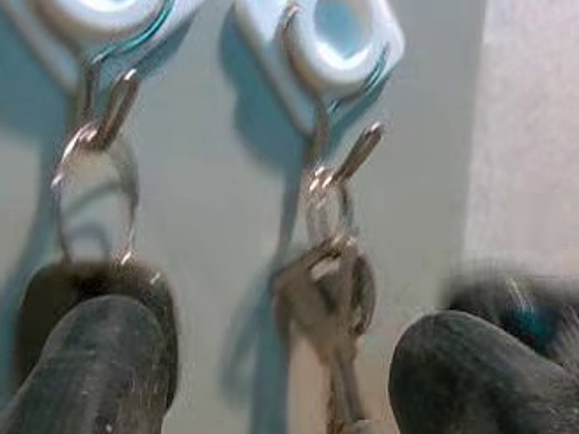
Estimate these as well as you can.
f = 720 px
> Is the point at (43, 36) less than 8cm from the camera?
No
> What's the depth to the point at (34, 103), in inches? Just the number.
5.7
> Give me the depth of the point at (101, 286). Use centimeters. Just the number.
13.9
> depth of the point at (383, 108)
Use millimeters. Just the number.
207
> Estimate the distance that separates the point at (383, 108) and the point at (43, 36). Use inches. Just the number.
3.9
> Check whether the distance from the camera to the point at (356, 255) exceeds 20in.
No
